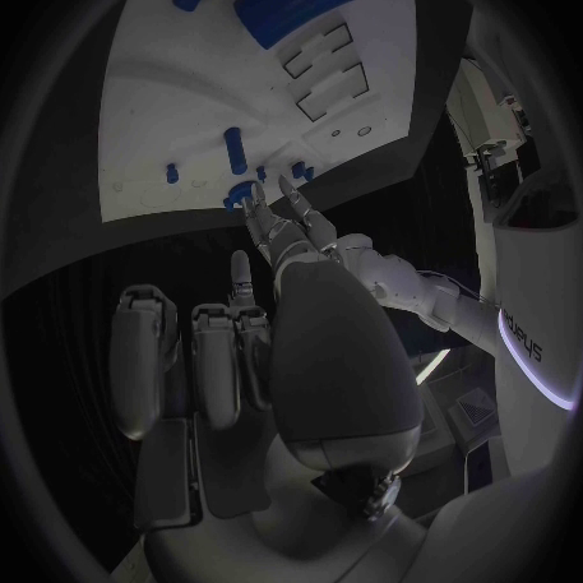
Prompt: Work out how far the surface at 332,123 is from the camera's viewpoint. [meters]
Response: 0.180 m

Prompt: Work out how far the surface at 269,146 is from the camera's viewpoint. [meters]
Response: 0.202 m

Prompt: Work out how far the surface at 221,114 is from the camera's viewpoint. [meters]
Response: 0.111 m

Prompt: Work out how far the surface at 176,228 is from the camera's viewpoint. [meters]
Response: 0.342 m

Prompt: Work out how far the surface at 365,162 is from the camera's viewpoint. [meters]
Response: 0.352 m

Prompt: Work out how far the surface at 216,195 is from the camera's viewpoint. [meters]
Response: 0.280 m

